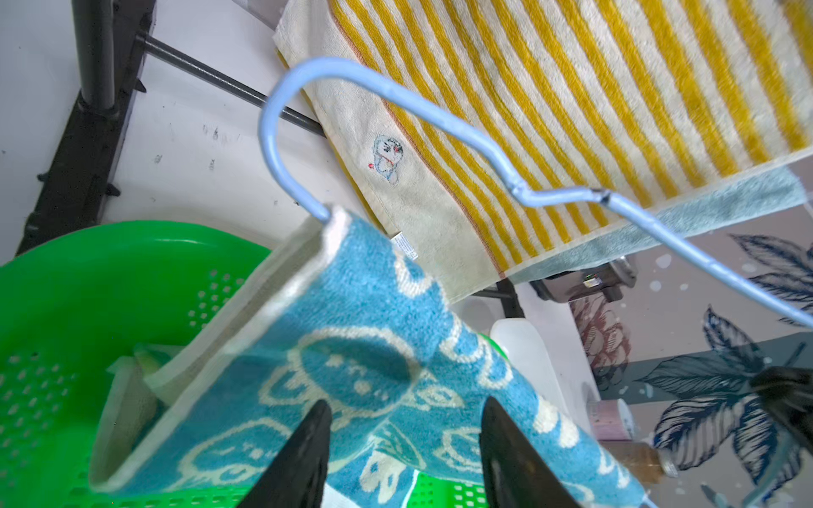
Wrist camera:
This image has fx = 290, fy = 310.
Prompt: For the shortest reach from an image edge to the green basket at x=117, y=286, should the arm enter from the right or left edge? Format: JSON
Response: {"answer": "left"}

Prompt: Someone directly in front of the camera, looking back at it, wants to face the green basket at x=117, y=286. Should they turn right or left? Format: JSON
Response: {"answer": "right"}

